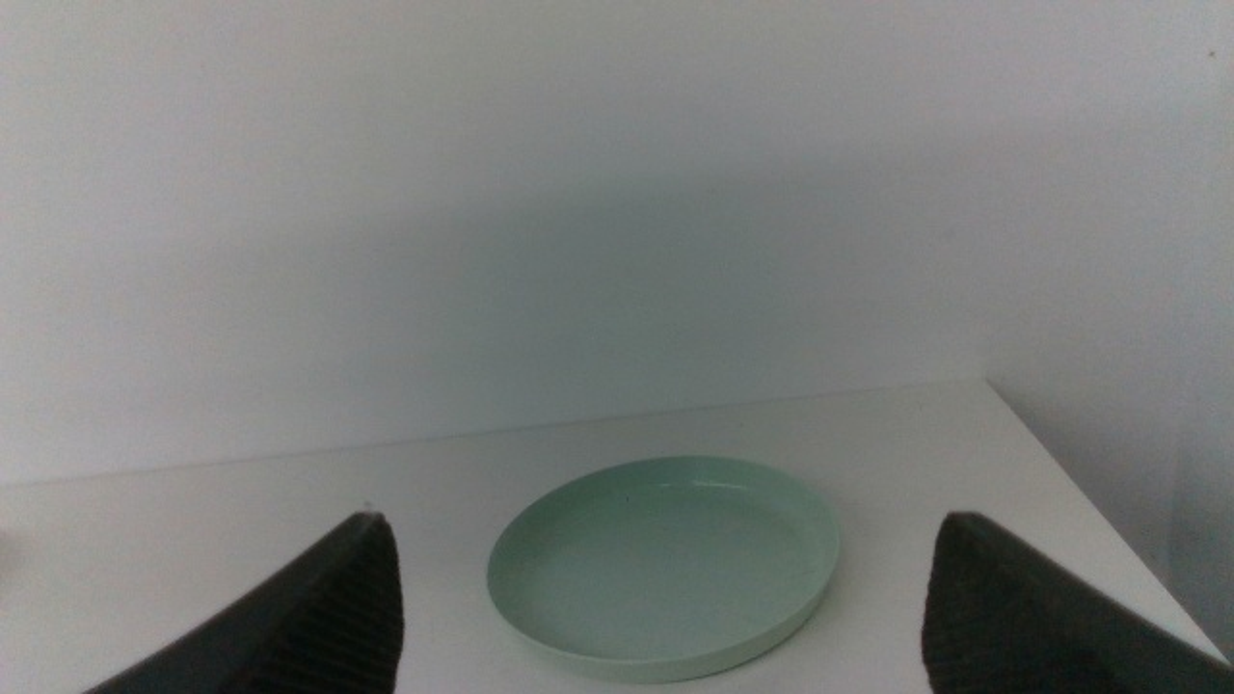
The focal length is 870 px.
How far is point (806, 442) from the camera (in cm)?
58.9
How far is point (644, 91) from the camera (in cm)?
58.3
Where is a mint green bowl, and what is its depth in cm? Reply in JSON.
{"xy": [664, 565], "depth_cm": 47.2}
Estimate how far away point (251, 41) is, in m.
0.582
